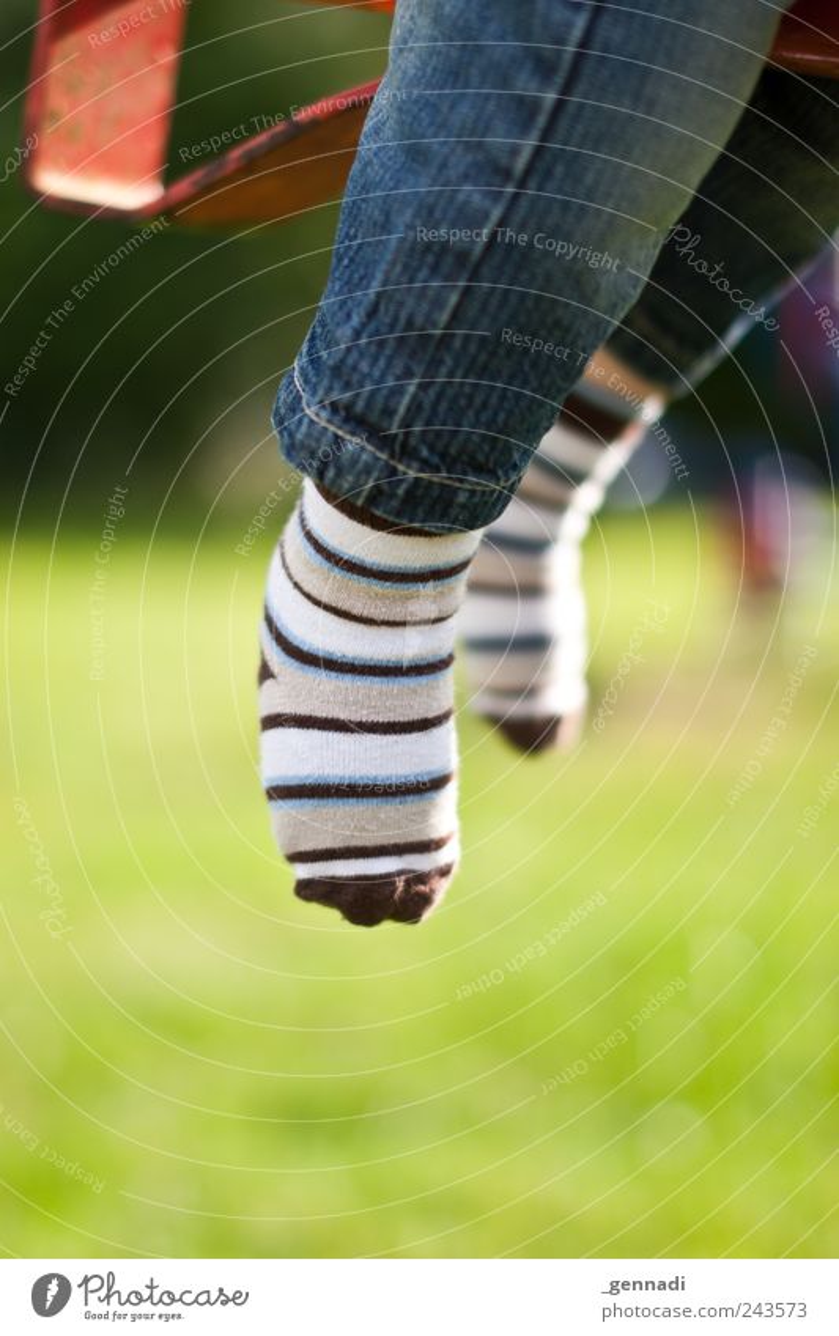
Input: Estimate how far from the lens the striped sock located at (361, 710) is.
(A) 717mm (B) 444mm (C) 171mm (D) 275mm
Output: A
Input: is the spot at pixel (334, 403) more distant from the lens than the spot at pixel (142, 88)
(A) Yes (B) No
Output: B
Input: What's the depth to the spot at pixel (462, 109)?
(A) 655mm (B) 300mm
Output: A
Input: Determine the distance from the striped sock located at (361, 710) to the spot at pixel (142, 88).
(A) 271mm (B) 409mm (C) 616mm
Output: A
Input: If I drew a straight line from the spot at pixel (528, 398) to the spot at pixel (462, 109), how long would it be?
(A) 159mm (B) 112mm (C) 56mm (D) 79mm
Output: D
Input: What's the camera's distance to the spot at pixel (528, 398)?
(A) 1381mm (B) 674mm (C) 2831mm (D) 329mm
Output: B
